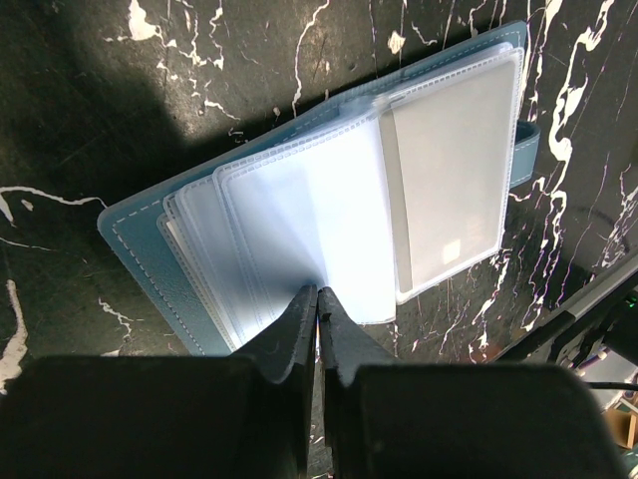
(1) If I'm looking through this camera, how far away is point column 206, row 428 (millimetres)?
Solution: ~30 mm
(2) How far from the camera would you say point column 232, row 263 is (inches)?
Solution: ~4.7 in
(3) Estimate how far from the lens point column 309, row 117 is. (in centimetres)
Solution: ~11.6 cm
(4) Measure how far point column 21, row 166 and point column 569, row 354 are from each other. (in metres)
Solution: ~0.455 m
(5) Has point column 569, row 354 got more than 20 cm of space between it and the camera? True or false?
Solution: True
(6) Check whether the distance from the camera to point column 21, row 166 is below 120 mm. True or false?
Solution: True
